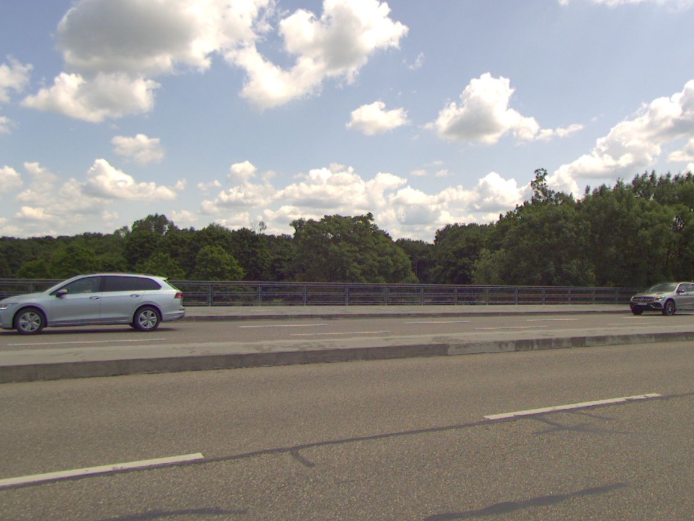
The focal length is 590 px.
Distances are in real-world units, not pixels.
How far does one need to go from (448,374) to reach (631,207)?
35953mm

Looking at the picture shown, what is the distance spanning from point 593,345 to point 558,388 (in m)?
4.56

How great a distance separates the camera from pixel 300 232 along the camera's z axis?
7556 cm

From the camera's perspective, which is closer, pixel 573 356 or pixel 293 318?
pixel 573 356

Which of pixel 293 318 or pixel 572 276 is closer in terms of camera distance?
pixel 293 318

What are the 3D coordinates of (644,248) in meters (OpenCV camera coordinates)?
(23.09, -0.90, 46.00)

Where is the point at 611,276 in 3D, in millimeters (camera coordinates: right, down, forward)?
(20753, 1245, 46455)

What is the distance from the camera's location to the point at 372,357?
8858mm

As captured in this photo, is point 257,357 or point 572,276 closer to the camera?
point 257,357

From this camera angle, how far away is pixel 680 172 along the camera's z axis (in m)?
47.8

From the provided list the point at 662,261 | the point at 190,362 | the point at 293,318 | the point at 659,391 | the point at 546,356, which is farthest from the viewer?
the point at 662,261

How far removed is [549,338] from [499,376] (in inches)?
172

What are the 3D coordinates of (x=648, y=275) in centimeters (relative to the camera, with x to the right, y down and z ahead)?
(2116, 104, 4156)

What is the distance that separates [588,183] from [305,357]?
3810 centimetres

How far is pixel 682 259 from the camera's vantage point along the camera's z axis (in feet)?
142

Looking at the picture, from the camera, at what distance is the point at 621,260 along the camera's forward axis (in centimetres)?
4357

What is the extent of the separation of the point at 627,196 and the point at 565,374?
36.6m

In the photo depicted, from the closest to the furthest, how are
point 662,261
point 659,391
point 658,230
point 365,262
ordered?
point 659,391
point 658,230
point 662,261
point 365,262

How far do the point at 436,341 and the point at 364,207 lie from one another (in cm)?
6588

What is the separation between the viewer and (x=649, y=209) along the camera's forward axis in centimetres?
3972

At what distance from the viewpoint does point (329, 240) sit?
2890 inches

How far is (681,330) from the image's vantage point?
14.0 meters

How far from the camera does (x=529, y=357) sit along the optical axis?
9.55m
